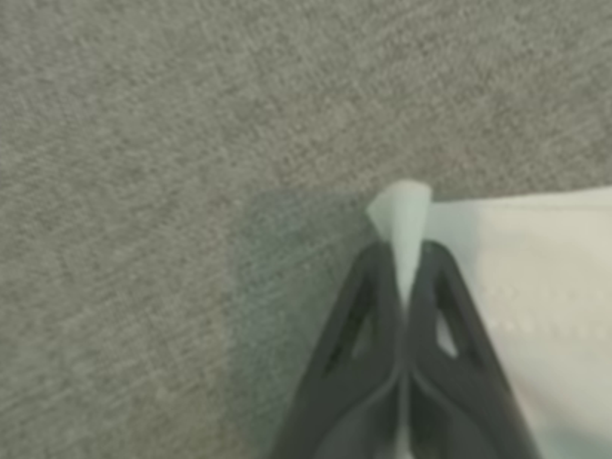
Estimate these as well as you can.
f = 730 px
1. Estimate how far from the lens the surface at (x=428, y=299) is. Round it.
9cm.
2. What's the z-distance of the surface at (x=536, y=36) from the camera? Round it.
10cm.
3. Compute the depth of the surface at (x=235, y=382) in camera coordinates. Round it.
10cm.
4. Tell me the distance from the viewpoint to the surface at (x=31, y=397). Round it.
10cm.
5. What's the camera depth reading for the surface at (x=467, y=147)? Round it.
10cm.
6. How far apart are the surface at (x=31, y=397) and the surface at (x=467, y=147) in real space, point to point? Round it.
7cm.
